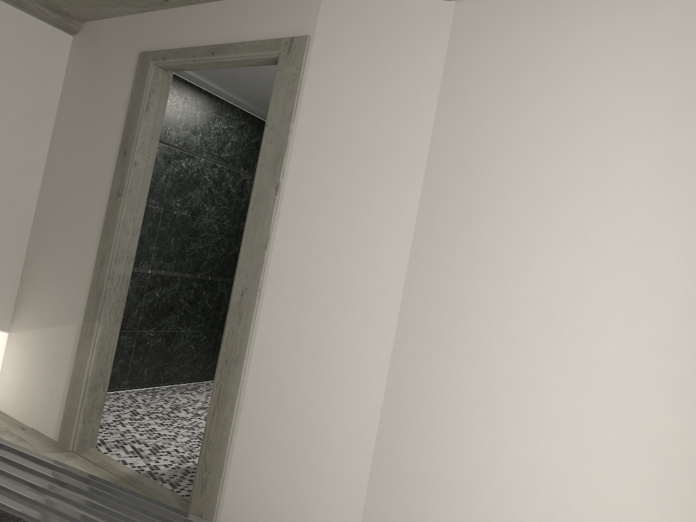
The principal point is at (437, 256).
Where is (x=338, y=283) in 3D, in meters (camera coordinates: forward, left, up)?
(2.81, 0.47, -0.13)

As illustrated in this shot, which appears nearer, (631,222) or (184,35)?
(631,222)

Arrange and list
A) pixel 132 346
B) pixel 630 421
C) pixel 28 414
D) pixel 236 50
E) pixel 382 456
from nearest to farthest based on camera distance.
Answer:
pixel 630 421 < pixel 382 456 < pixel 236 50 < pixel 28 414 < pixel 132 346

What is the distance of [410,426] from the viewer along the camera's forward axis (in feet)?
8.42

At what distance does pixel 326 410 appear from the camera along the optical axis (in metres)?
2.75

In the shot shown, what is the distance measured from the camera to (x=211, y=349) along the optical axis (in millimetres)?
6108

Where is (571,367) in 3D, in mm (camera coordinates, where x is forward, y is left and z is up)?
(2244, -507, -419)

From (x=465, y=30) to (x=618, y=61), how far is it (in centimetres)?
75

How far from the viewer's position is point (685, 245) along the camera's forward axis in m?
2.10

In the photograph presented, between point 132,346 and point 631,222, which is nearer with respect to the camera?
point 631,222

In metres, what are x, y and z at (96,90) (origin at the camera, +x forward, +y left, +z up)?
(4.04, 2.31, 1.13)

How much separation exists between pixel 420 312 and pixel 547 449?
78 cm

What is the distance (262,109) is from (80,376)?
10.8 ft

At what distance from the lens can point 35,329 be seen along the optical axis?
158 inches

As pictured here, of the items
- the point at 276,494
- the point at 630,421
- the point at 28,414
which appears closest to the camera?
the point at 630,421

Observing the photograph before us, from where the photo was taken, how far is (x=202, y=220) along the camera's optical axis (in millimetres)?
5727

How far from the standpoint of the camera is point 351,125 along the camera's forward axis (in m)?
2.88

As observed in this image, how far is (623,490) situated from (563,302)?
2.28ft

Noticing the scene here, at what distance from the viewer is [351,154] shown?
113 inches

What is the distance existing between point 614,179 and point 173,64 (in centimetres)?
280

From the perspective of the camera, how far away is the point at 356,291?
2769 millimetres

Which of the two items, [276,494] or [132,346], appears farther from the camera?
[132,346]

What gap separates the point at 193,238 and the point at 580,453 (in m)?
4.58
